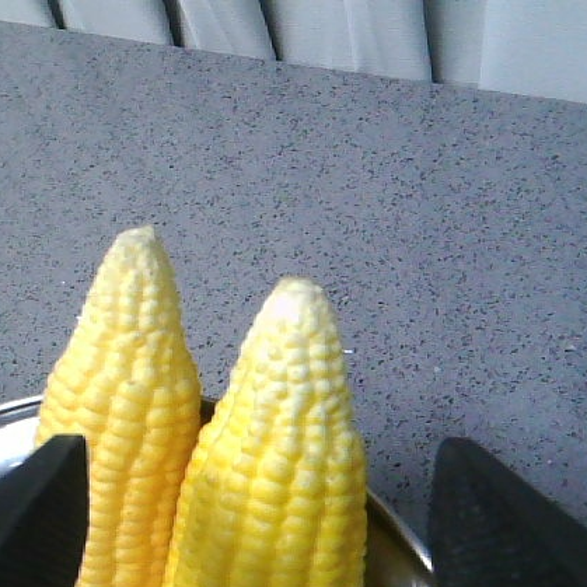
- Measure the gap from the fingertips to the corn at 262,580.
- About 2.7cm straight-line.
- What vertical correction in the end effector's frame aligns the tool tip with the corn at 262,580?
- Shift 2.6cm down.
